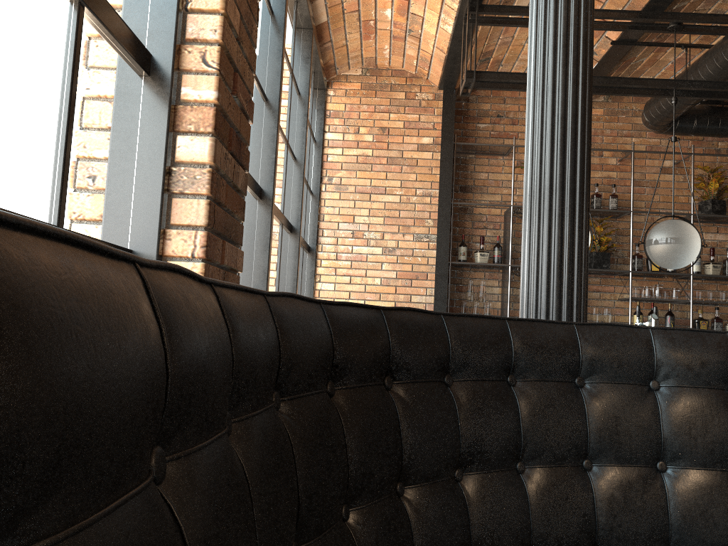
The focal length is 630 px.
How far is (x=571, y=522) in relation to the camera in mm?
1267

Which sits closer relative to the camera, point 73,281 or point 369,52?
point 73,281

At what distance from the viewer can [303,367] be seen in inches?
32.0

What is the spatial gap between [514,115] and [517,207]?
1025mm

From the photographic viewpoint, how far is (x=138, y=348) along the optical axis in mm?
340

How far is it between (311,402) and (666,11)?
4562 millimetres

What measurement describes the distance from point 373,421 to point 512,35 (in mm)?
5026

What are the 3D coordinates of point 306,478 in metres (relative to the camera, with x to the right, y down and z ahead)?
(-0.07, 0.25, 0.76)

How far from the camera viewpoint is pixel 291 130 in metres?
4.56

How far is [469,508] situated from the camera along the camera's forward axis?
3.78 feet

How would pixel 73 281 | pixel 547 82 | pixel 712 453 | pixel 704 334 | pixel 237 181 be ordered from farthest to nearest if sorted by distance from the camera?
pixel 237 181
pixel 547 82
pixel 704 334
pixel 712 453
pixel 73 281

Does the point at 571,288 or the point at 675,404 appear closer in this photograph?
the point at 675,404

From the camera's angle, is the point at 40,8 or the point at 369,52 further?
the point at 369,52

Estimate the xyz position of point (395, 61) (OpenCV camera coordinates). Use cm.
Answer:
(30, -200, 596)

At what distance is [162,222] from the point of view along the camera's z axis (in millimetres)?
1748

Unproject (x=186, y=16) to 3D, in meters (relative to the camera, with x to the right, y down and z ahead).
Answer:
(-0.52, -0.75, 1.83)

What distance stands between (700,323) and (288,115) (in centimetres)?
433

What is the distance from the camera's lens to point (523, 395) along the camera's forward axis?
1309mm

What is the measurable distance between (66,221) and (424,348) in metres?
0.84

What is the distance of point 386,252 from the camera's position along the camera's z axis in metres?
5.93

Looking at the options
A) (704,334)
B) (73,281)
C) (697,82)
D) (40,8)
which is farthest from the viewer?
(697,82)

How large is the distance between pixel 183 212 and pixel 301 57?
3387 millimetres

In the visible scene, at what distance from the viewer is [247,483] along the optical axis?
56cm
